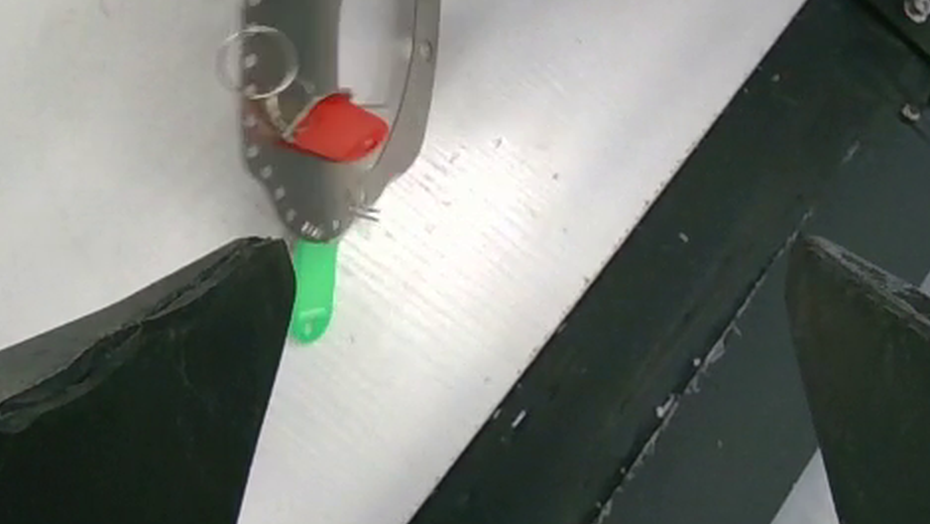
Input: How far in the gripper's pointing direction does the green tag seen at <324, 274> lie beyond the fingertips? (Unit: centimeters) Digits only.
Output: 9.5
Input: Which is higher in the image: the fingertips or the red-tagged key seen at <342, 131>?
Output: the red-tagged key seen at <342, 131>
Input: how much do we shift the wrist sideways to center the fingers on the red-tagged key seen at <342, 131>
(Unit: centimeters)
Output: 6.6 left
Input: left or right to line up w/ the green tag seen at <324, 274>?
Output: left
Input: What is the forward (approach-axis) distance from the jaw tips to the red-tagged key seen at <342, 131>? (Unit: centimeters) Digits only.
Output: 10.6
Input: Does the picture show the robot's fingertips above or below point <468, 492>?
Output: above
